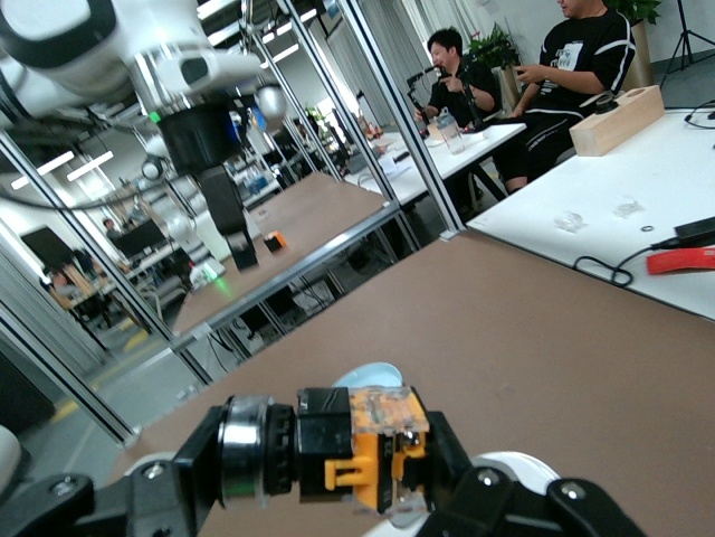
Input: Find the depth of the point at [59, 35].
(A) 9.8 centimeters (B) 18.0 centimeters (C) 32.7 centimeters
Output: (C)
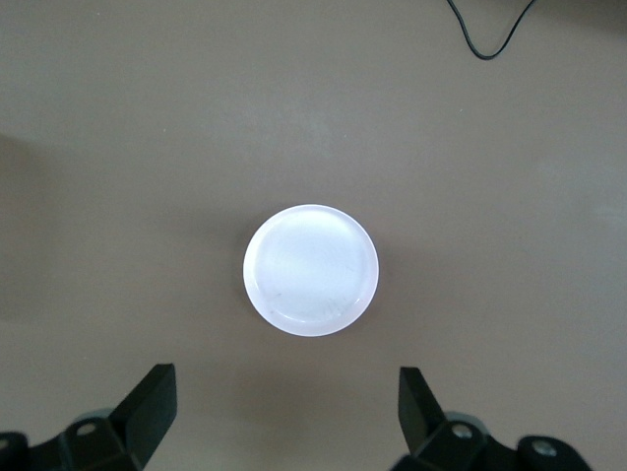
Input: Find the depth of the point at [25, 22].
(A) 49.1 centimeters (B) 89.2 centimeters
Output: (A)
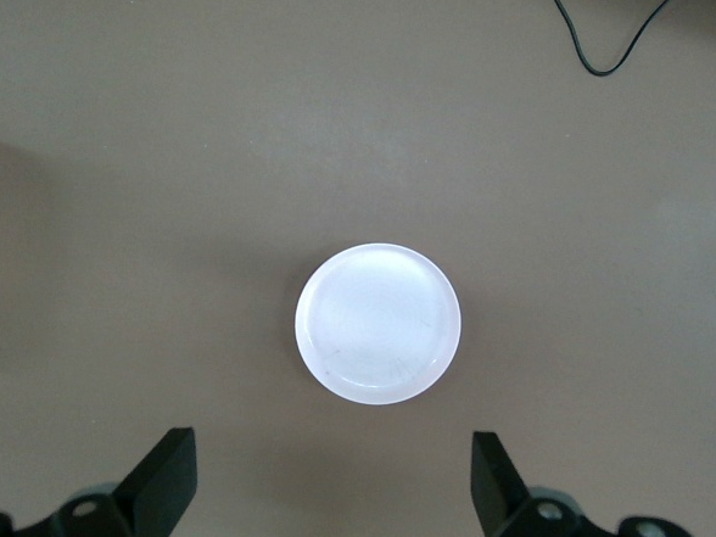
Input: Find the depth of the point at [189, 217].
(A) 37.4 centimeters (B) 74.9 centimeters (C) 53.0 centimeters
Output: (C)
